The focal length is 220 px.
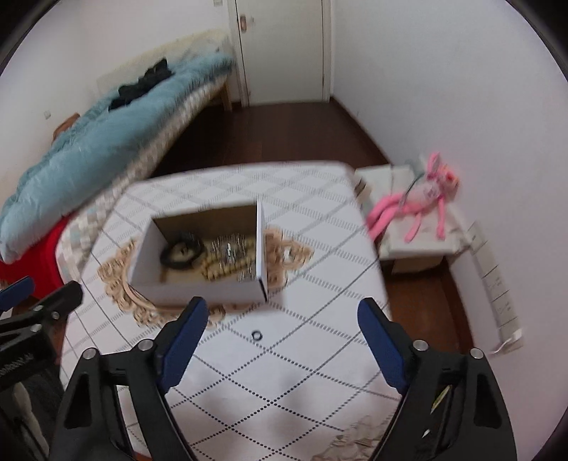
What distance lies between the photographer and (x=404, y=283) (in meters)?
0.732

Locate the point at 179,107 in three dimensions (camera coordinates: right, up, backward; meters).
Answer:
(-0.513, 0.662, -0.849)

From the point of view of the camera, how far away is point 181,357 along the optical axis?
0.073m

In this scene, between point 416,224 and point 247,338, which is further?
point 416,224

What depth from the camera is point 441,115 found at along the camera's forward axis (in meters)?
0.556

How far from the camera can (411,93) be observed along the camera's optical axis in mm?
692

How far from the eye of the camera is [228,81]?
171.0 cm

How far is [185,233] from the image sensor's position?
1.054 ft

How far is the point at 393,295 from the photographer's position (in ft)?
2.322

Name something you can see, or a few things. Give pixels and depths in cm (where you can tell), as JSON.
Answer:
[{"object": "jewelry box", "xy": [198, 289], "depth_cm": 23.5}, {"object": "small ring", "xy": [256, 334]}]

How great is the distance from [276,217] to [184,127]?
33.91 inches

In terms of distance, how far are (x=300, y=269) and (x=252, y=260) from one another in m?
0.070

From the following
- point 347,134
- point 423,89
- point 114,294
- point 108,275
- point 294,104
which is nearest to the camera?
point 114,294

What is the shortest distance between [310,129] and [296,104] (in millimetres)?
687

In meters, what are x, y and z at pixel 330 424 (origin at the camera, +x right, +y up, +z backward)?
(0.054, -0.210, -0.179)

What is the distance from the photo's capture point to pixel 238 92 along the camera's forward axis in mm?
1838

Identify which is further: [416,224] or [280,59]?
[280,59]

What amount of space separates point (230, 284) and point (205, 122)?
6.766ft
